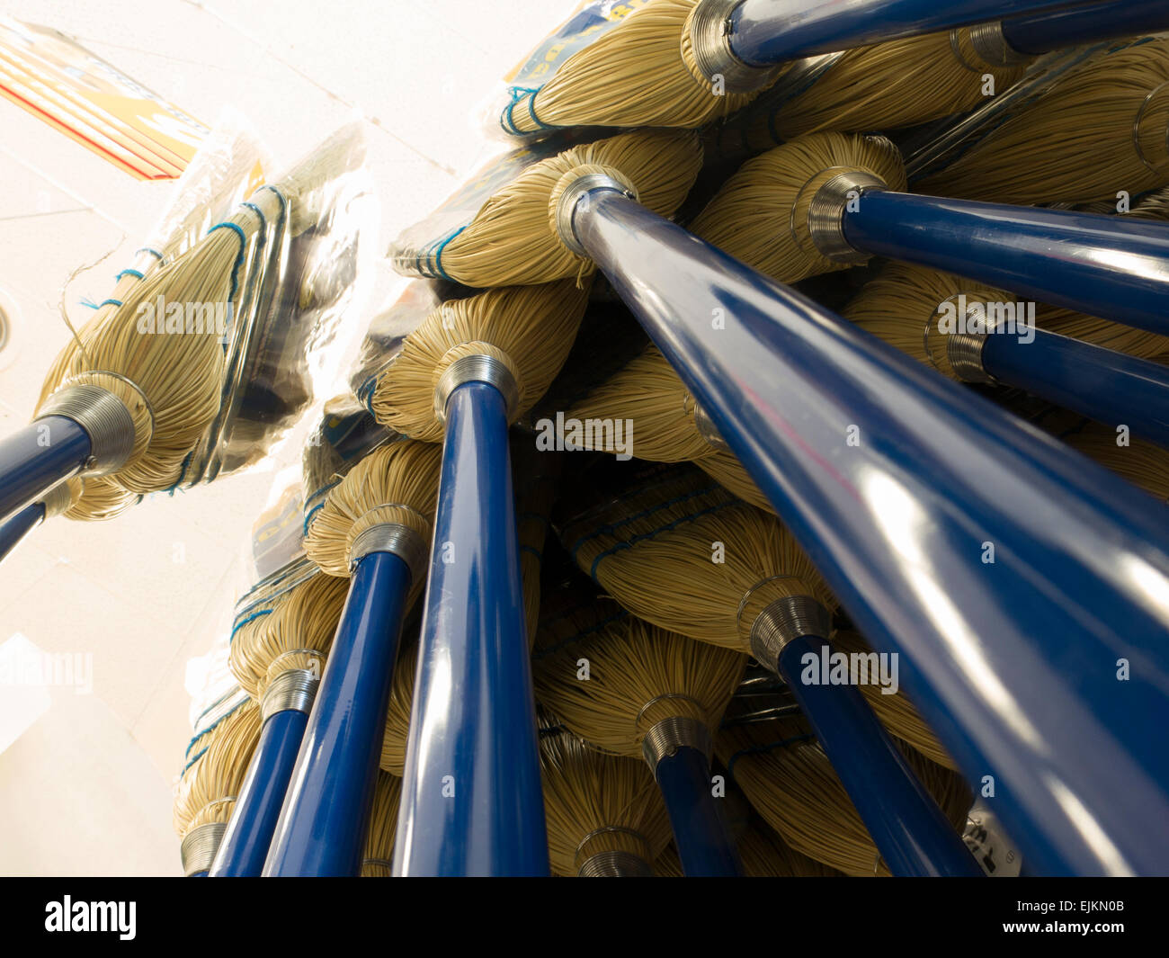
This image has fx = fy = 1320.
* **distance the glossy blue plastic pole near (475, 670) to the broom near (359, 655):** 18.9 cm
* **farther item, the glossy blue plastic pole near (475, 670) vs the plastic bag packaging near (292, 307):** The plastic bag packaging
